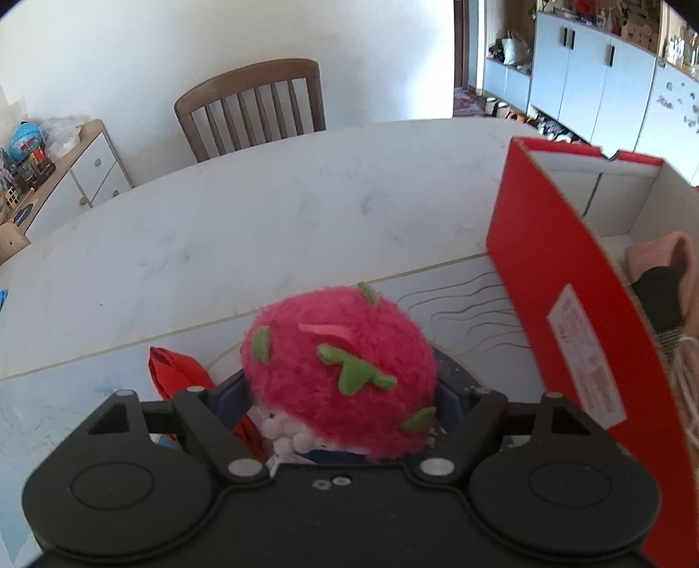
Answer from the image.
Q1. Estimate depth: the counter @ (262,227).
A1. Roughly 31.1 centimetres.

Q2. How far is pixel (475,138) from where the picture was taken?
A2. Roughly 38.7 centimetres.

Q3. Farther one, the pink plush toy @ (341,375) or pixel (489,128)?
A3. Pixel (489,128).

Q4. How far off is pixel (451,126) from whoever took this picture?
A4. Roughly 41.2 centimetres.

Q5. How far is pixel (126,302) from where the picture was taken?
A5. Roughly 27.5 centimetres.

Q6. Find which of pixel (525,101) and pixel (434,244) lies farther from the camera.
A6. Pixel (525,101).

Q7. Work out how far pixel (318,98) is from the camera's viewpoint.
A7. Roughly 85.7 centimetres.

